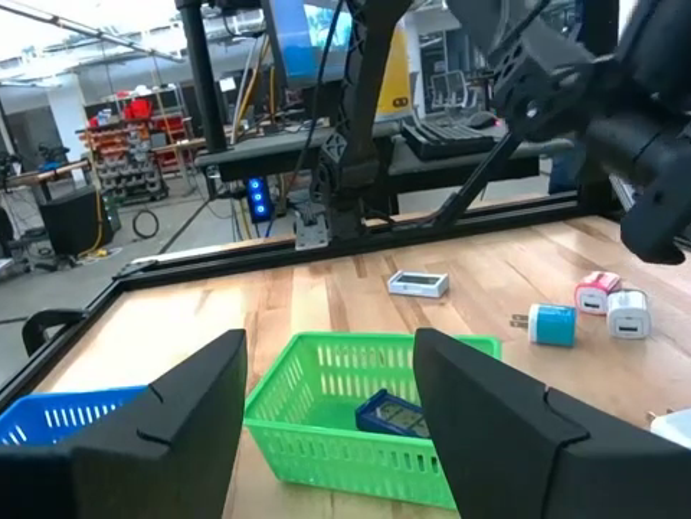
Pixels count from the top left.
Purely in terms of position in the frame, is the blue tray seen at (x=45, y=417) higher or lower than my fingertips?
In the frame, the blue tray seen at (x=45, y=417) appears lower than the fingertips.

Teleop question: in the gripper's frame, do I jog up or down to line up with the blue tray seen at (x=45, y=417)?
To aim directly at the blue tray seen at (x=45, y=417), the end effector must shift, in its own frame, down.

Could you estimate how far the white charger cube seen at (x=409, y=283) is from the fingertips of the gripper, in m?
The white charger cube seen at (x=409, y=283) is 0.448 metres away.

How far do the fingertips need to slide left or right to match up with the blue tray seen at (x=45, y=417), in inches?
7.7 inches to the left or so.

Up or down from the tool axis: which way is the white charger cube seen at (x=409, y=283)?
For pointing at the white charger cube seen at (x=409, y=283), the required vertical shift in the gripper frame is down.

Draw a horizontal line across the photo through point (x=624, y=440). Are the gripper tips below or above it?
The gripper tips appear above point (x=624, y=440) in the photo.

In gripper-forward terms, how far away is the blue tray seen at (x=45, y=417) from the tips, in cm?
19.1 centimetres.

